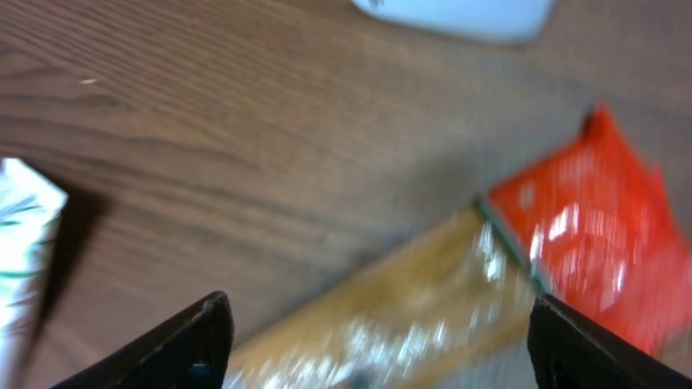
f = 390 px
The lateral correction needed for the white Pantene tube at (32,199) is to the left.
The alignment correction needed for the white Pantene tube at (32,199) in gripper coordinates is 174 millimetres left and 21 millimetres down.
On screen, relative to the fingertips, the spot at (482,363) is lower.
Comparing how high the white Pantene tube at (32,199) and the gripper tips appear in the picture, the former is higher.
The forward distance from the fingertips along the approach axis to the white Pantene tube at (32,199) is 96 millimetres.
